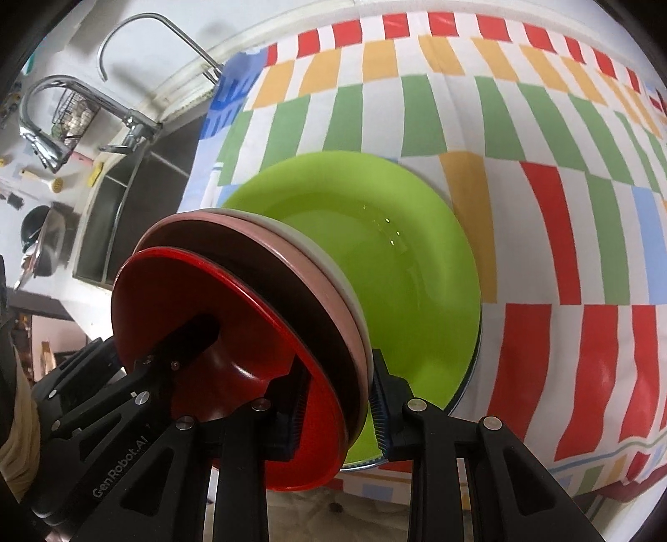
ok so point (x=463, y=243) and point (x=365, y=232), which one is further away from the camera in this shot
point (x=365, y=232)
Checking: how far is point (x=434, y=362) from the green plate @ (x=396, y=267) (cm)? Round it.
6 cm
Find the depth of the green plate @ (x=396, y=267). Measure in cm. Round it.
15 cm
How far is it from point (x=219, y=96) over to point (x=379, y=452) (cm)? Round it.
47 cm
